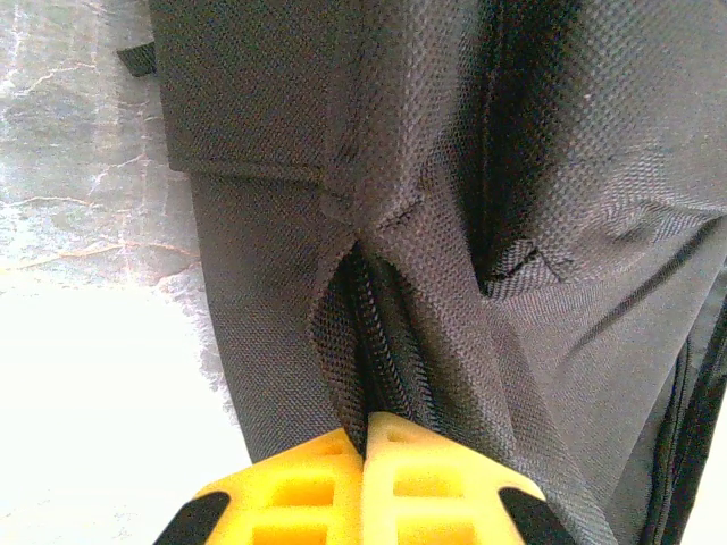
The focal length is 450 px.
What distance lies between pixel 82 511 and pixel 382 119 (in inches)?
7.64

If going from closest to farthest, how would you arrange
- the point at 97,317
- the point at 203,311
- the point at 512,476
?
the point at 512,476, the point at 97,317, the point at 203,311

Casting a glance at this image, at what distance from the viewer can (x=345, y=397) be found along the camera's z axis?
81 millimetres

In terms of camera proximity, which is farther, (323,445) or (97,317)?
(97,317)

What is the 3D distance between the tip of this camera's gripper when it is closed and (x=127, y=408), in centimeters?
12.2

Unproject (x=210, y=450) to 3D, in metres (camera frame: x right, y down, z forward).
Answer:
(-0.066, 0.079, 0.198)

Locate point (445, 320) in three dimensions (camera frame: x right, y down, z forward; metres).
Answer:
(0.015, 0.008, 0.077)

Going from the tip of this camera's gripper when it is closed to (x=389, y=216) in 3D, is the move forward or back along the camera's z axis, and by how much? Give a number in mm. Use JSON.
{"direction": "back", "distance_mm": 24}

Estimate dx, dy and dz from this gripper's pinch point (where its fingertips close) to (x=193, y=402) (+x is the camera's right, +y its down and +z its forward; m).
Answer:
(-0.070, 0.020, 0.094)

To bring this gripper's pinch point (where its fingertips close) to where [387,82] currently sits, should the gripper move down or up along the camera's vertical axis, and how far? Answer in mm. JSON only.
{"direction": "up", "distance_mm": 62}

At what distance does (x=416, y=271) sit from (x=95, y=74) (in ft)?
0.428

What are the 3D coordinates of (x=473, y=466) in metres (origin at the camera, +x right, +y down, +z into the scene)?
(0.018, 0.030, 0.069)

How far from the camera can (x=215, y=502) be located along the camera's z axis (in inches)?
2.41

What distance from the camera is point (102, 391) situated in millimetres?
166

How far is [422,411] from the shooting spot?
9.0 cm

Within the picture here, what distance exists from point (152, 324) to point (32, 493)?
7.4 cm

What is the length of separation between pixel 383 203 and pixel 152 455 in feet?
0.556

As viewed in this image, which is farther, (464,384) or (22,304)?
(22,304)

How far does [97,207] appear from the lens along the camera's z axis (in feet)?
0.493

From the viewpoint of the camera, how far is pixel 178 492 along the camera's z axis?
0.640 ft

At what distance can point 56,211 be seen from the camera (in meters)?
0.144

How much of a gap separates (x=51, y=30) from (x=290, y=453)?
0.142 meters

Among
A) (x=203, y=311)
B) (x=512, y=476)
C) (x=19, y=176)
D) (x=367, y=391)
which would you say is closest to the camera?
(x=512, y=476)

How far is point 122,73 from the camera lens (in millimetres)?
144

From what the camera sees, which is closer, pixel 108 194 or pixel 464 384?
pixel 464 384

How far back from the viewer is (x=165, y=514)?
19.4 centimetres

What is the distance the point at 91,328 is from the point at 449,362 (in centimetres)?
13.6
